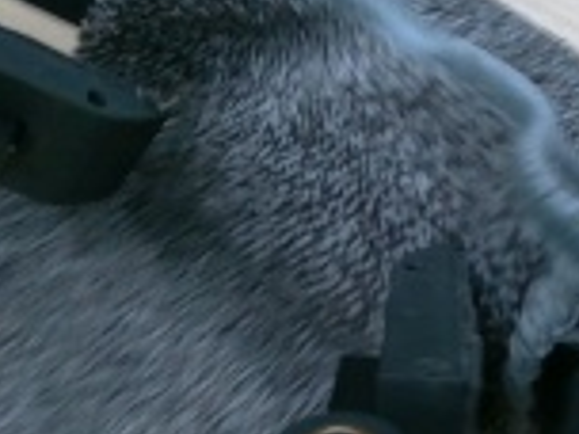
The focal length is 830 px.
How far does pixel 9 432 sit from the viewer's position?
5.53 inches

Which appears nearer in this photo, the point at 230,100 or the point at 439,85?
the point at 439,85

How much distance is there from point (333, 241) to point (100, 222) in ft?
0.227

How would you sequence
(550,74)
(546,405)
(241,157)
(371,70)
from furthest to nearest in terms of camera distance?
(550,74) → (241,157) → (371,70) → (546,405)

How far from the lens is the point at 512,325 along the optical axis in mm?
91

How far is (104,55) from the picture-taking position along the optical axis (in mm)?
153

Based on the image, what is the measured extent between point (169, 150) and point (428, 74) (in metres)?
0.061

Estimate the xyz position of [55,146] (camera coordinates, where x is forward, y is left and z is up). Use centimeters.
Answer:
(11.7, 3.0, 0.9)

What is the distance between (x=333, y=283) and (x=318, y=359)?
0.018 m

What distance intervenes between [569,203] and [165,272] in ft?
0.294

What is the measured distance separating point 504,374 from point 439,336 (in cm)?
1.8

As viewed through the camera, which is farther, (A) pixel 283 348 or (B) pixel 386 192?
(A) pixel 283 348

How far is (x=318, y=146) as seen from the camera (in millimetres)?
119

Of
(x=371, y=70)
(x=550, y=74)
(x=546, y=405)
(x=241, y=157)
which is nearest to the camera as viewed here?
(x=546, y=405)

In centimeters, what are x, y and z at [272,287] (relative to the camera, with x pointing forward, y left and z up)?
(13.9, 0.2, -1.2)

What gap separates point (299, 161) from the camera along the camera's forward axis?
12.3cm

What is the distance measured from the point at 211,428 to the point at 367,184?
0.049 meters

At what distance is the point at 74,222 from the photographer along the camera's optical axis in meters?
0.174

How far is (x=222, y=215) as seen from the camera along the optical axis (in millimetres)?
144

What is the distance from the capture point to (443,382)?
70 millimetres

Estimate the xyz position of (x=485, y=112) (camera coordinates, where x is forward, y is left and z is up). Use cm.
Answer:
(9.6, -2.3, 1.2)

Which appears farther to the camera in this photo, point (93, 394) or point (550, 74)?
point (550, 74)

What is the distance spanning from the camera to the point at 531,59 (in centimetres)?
16.6
